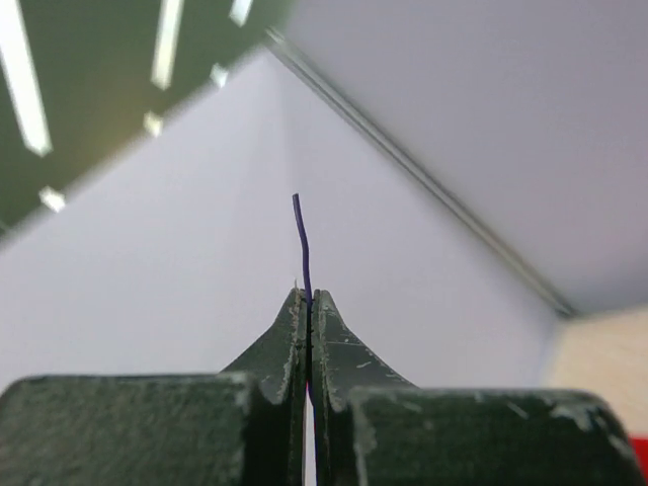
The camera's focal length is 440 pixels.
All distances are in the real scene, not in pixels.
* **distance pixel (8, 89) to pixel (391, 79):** 211.6 cm
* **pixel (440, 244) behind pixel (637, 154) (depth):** 25.0 cm
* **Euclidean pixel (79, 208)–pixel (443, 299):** 72.9 cm
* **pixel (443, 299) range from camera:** 96.0 cm
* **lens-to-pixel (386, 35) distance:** 84.2 cm
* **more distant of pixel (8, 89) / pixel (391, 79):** pixel (8, 89)
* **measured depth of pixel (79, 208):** 68.0 cm
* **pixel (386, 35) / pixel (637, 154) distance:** 49.2 cm
